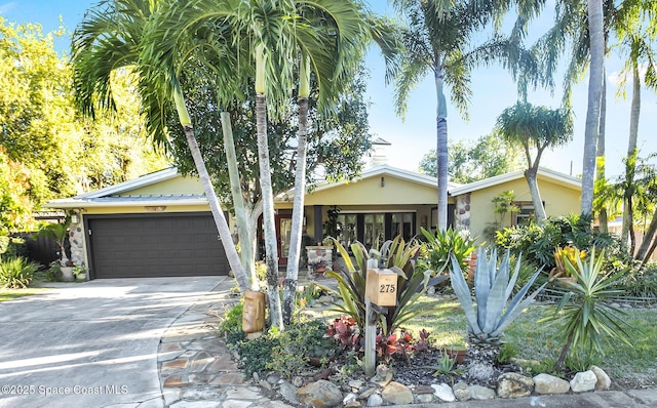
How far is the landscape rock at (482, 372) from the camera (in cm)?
324.2
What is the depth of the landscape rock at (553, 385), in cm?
311.3
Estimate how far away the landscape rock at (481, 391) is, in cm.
307.6
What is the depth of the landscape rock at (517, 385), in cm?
308.0
